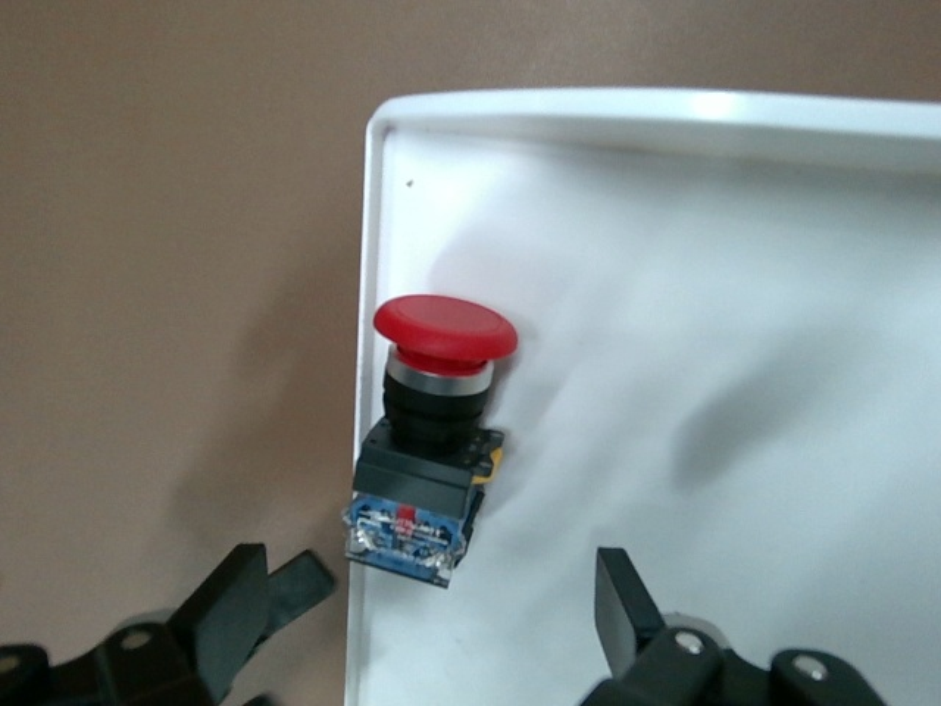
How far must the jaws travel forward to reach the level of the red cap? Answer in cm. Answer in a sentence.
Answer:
Along where the gripper points, the separation between its tips and the red cap is 3.0 cm.
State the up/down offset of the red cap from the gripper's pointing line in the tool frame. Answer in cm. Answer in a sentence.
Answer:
In the tool frame, the up-or-down offset from the tool line to the red cap is 6.3 cm up.
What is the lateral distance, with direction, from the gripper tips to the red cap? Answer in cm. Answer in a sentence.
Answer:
The arm's lateral step to align the jaws with the red cap is 0.1 cm right.
